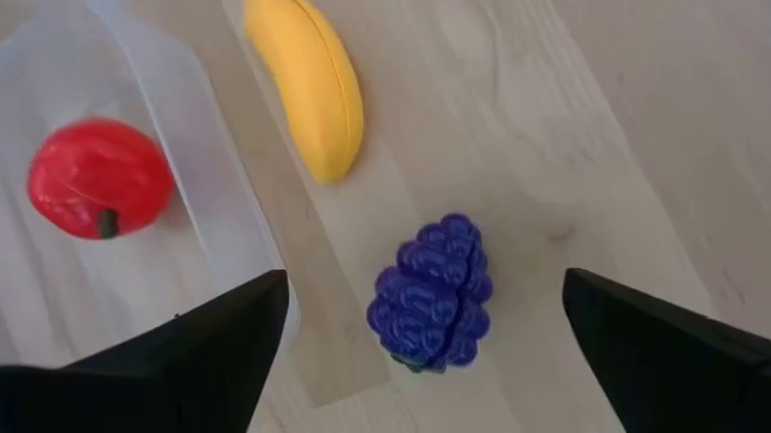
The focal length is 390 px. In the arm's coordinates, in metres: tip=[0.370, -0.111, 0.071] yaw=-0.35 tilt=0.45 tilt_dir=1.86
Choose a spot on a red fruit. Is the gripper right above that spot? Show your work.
Red fruit: pixel (100, 184)
Where the gripper would land: (448, 263)
Offset right in the image: about -0.157 m
Offset up in the image: about 0.032 m
Image right, in the arm's axes = (cos(yaw), sin(yaw)) = (cos(-0.35), sin(-0.35)) = (0.939, -0.343)
Image up, in the arm's axes = (-sin(yaw), cos(yaw)) = (0.343, 0.939)
Move = offset right * image right + offset up * image up = -0.157 * (0.939, -0.343) + 0.032 * (0.343, 0.939) = (-0.136, 0.084) m
New position = tip + move = (0.370, -0.111) + (-0.136, 0.084) = (0.234, -0.027) m
Length of the move = sqrt((-0.136)^2 + 0.084^2) = 0.160 m
Lined up (within 0.02 m)? 0.160 >= 0.02, so no
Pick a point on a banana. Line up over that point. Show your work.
Banana: pixel (290, 31)
Where the gripper would land: (448, 263)
Offset right in the image: about -0.070 m
Offset up in the image: about 0.101 m
Image right, in the arm's axes = (cos(yaw), sin(yaw)) = (cos(-0.35), sin(-0.35)) = (0.939, -0.343)
Image up, in the arm's axes = (-sin(yaw), cos(yaw)) = (0.343, 0.939)
Move = offset right * image right + offset up * image up = -0.070 * (0.939, -0.343) + 0.101 * (0.343, 0.939) = (-0.031, 0.119) m
New position = tip + move = (0.370, -0.111) + (-0.031, 0.119) = (0.339, 0.008) m
Length of the move = sqrt((-0.031)^2 + 0.119^2) = 0.123 m
Lined up already (within 0.02 m)? 0.123 >= 0.02, so no
